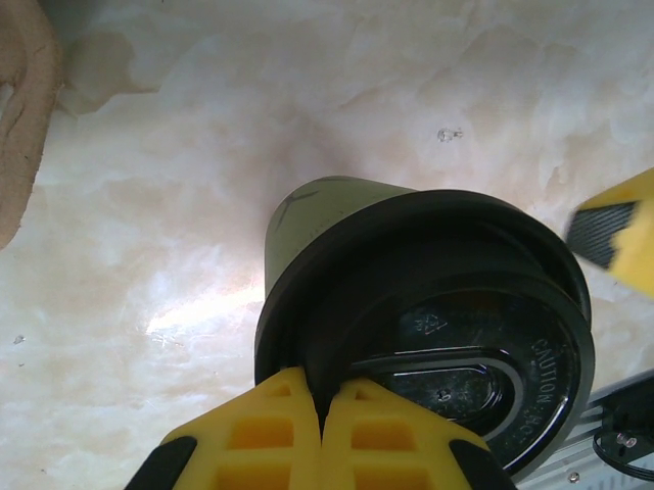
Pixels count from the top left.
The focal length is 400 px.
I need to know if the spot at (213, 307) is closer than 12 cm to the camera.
nope

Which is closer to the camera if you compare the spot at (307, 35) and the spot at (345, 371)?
the spot at (345, 371)

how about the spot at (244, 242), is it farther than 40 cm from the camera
nope

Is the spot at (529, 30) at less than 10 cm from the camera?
nope

